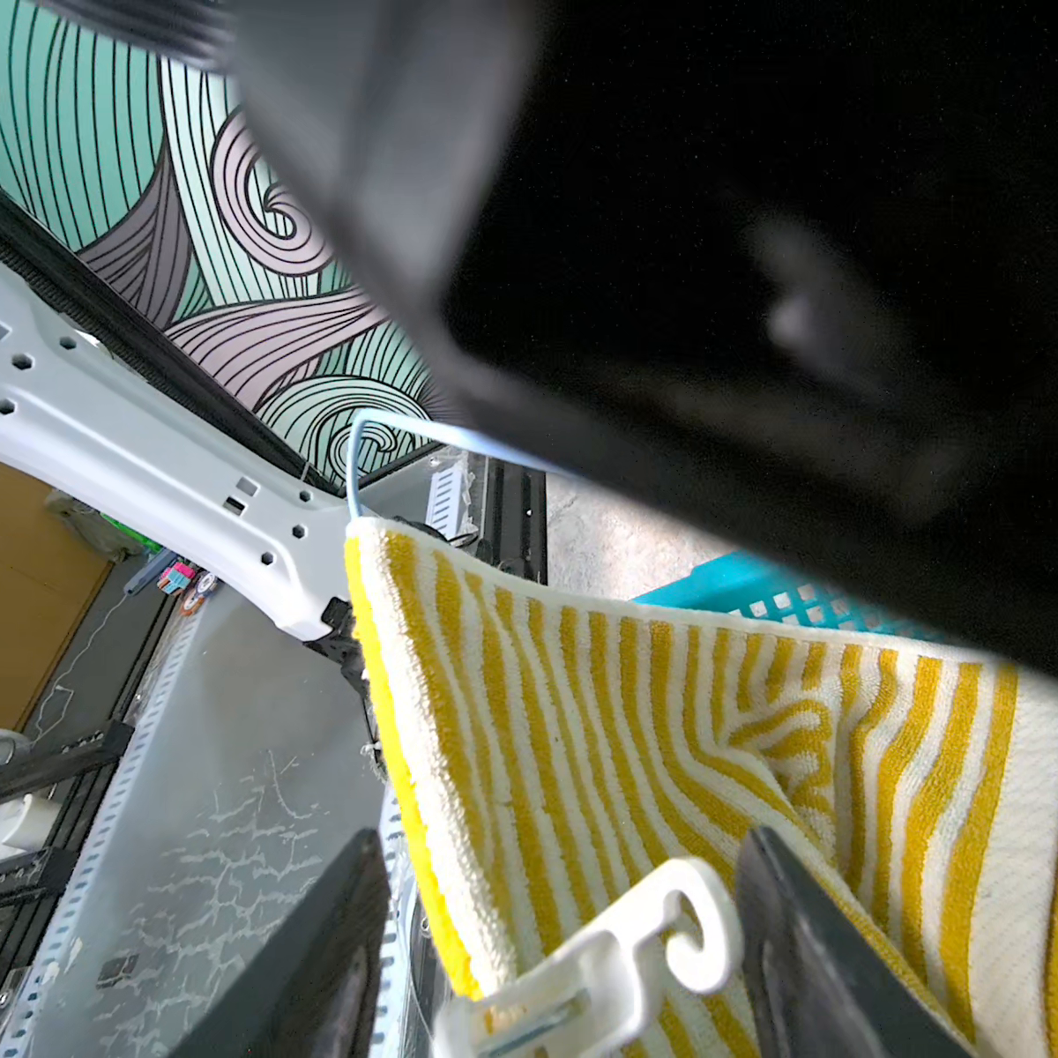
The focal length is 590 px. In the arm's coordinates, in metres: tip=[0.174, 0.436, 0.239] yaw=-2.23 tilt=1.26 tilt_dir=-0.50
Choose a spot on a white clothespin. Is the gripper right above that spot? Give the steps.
White clothespin: pixel (591, 997)
Going straight down, the gripper lands at: (803, 1028)
Offset right in the image ≈ 0.008 m (measured in the arm's xy plane; from this camera angle, the point appears left of the landing spot)
Offset up in the image ≈ -0.017 m (measured in the arm's xy plane; from this camera angle, the point appears above the landing spot)
Image right, in the arm's axes = (cos(yaw), sin(yaw)) = (cos(-2.23), sin(-2.23)) = (-0.612, -0.790)
Image up, in the arm's axes = (-sin(yaw), cos(yaw)) = (0.790, -0.612)
Move = offset right * image right + offset up * image up = 0.008 * (-0.612, -0.790) + (-0.017) * (0.790, -0.612) = (-0.018, 0.004) m
New position = tip + move = (0.174, 0.436) + (-0.018, 0.004) = (0.156, 0.440) m
Length of the move = sqrt((-0.018)^2 + 0.004^2) = 0.018 m
Lined up (within 0.02 m)? 0.018 < 0.02, so yes
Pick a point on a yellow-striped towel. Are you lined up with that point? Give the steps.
Yellow-striped towel: pixel (890, 758)
Going straight down, the gripper lands at: (803, 1028)
Offset right in the image ≈ 0.061 m
Offset up in the image ≈ 0.062 m
Image right, in the arm's axes = (cos(yaw), sin(yaw)) = (cos(-2.23), sin(-2.23)) = (-0.612, -0.790)
Image up, in the arm's axes = (-sin(yaw), cos(yaw)) = (0.790, -0.612)
Move = offset right * image right + offset up * image up = 0.061 * (-0.612, -0.790) + 0.062 * (0.790, -0.612) = (0.012, -0.086) m
New position = tip + move = (0.174, 0.436) + (0.012, -0.086) = (0.186, 0.350) m
Length of the move = sqrt(0.012^2 + (-0.086)^2) = 0.087 m
Lined up (within 0.02 m)? 0.087 >= 0.02, so no
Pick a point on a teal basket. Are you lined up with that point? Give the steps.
Teal basket: pixel (738, 582)
Going straight down, the gripper lands at: (803, 1028)
Offset right in the image ≈ 0.026 m (measured in the arm's xy plane; from this camera angle, the point appears left of the landing spot)
Offset up in the image ≈ 0.134 m
Image right, in the arm's axes = (cos(yaw), sin(yaw)) = (cos(-2.23), sin(-2.23)) = (-0.612, -0.790)
Image up, in the arm's axes = (-sin(yaw), cos(yaw)) = (0.790, -0.612)
Move = offset right * image right + offset up * image up = 0.026 * (-0.612, -0.790) + 0.134 * (0.790, -0.612) = (0.090, -0.103) m
New position = tip + move = (0.174, 0.436) + (0.090, -0.103) = (0.264, 0.333) m
Length of the move = sqrt(0.090^2 + (-0.103)^2) = 0.137 m
Lined up (within 0.02 m)? 0.137 >= 0.02, so no
